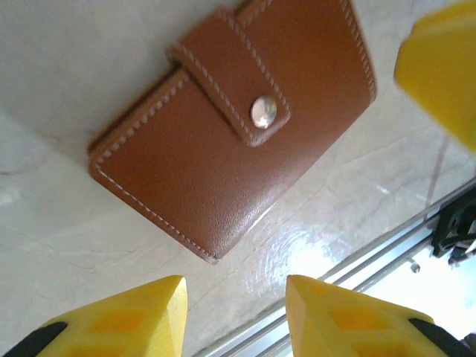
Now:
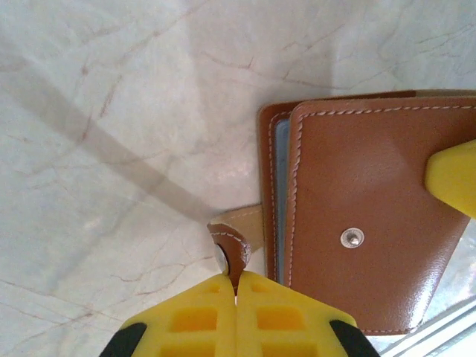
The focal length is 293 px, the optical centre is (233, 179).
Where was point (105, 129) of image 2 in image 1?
out of view
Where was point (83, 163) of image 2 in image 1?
out of view
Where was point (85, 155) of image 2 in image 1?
out of view
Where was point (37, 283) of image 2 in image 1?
out of view
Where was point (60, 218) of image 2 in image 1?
out of view
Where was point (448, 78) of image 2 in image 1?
out of view
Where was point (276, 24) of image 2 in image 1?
out of view
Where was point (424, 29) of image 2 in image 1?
out of view
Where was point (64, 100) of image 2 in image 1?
out of view
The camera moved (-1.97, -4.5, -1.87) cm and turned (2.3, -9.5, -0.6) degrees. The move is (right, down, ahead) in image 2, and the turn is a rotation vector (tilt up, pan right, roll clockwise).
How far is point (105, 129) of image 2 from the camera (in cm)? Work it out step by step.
Match in image 1: out of view, so can't triangulate
Depth by eye ≈ 8.8 cm
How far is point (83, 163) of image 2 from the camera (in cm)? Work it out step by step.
Match in image 1: out of view, so can't triangulate
Depth by eye ≈ 9.0 cm
